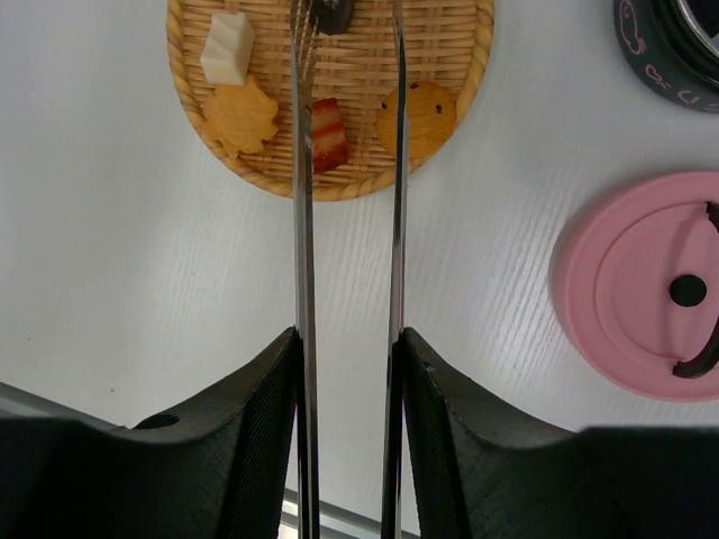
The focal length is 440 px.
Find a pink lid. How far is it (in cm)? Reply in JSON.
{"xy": [635, 286], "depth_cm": 22.9}
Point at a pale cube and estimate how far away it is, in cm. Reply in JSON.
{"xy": [227, 47], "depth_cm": 22.9}
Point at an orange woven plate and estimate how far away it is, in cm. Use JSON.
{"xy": [192, 84], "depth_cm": 25.1}
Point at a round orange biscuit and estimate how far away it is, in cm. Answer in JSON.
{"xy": [418, 116], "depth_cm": 22.4}
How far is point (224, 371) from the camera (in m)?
0.303
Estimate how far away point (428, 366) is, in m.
0.106
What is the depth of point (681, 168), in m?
0.230
